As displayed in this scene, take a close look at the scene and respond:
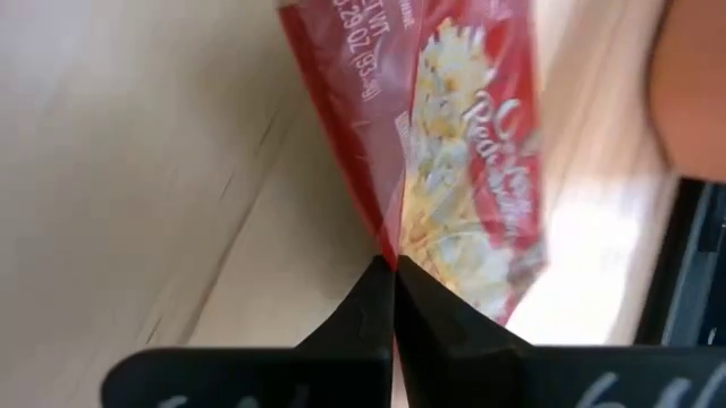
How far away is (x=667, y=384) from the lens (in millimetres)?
35

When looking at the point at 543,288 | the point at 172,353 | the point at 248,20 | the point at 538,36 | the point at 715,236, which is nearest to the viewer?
the point at 172,353

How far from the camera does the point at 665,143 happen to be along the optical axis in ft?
0.971

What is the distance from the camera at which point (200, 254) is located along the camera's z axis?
0.308 feet

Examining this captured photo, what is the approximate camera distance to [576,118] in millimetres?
213

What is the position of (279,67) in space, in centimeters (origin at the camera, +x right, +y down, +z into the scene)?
(-2.2, -3.8, 10.0)

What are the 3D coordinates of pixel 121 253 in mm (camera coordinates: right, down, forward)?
(-54, 11, 83)

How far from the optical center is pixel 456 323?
65 millimetres

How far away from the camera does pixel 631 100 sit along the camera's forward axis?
0.261 m

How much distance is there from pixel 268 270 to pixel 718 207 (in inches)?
17.29

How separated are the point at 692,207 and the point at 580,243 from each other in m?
0.201

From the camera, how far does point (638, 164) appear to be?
0.288 meters

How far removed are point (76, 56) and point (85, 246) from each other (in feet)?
0.130

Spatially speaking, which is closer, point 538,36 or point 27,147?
point 27,147

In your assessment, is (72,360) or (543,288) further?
(543,288)

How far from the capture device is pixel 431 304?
0.074m

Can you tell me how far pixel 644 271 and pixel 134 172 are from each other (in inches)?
16.03
